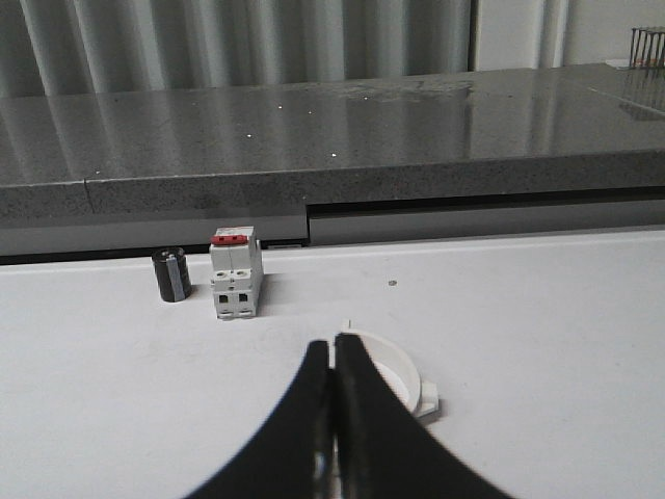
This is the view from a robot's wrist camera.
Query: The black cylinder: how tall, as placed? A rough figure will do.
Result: 49 mm
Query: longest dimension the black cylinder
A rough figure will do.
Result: 53 mm
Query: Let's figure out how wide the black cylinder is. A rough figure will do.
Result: 28 mm
